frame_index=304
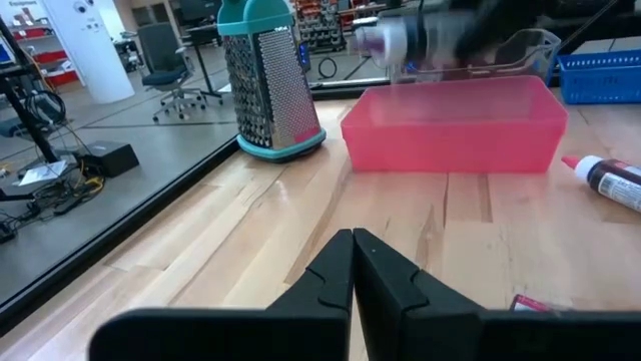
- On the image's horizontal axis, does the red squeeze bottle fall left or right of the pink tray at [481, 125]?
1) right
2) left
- 1
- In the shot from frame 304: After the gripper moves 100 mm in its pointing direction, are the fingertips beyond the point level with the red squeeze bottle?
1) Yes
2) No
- 2
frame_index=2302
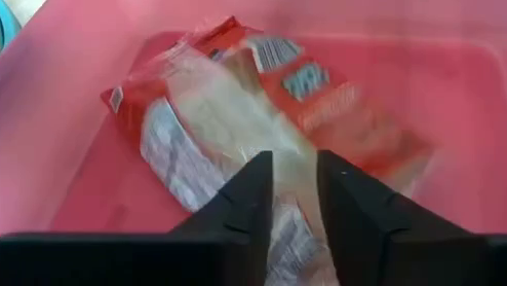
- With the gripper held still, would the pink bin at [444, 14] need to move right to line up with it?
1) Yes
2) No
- 2
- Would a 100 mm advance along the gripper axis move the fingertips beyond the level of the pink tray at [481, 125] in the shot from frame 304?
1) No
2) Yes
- 1
